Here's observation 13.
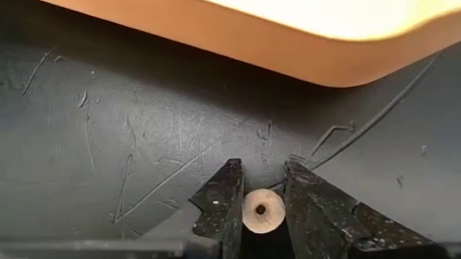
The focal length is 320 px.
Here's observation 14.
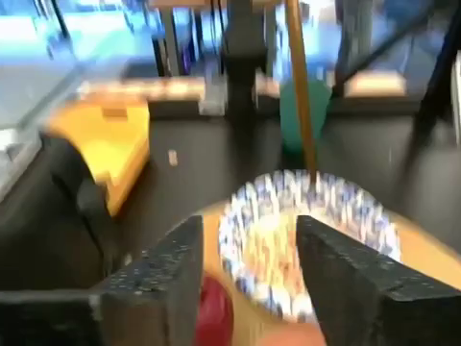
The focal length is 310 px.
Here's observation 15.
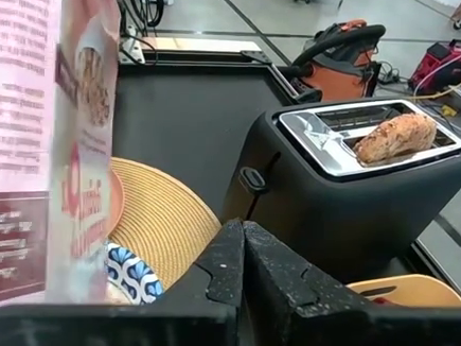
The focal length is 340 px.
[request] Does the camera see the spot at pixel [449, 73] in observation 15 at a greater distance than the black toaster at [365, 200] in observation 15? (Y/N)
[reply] Y
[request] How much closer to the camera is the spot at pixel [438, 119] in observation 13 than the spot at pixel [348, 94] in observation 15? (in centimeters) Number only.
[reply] 195.9
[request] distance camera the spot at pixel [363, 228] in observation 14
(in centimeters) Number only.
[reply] 34.9
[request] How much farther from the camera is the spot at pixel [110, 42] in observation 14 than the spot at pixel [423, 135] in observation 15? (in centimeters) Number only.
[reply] 321.6
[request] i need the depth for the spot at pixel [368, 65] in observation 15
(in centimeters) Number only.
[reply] 209.0
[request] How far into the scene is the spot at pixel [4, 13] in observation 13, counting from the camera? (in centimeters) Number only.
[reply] 13.0
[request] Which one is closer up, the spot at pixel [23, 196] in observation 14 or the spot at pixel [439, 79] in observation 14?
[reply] spot at pixel [23, 196] in observation 14
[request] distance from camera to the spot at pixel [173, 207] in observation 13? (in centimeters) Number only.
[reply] 11.3
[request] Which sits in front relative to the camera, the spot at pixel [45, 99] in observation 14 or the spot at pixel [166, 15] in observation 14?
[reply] spot at pixel [166, 15] in observation 14
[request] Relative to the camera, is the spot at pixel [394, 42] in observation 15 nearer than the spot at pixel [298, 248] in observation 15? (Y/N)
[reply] N
